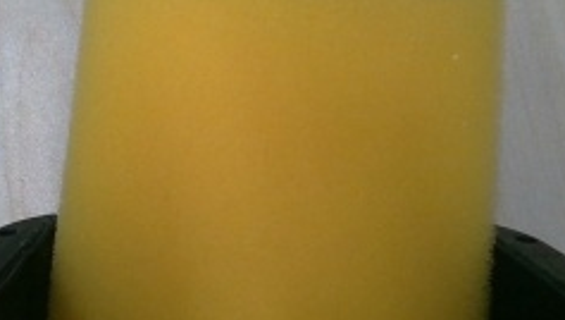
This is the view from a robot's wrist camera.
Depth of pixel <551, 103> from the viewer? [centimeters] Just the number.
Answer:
12.7
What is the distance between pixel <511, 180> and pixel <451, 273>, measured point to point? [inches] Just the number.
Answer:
2.3
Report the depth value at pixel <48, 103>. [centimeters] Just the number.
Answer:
11.5
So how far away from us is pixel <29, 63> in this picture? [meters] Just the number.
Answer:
0.116
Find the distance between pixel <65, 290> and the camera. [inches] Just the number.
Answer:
2.6
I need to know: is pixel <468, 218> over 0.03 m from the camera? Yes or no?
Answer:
yes
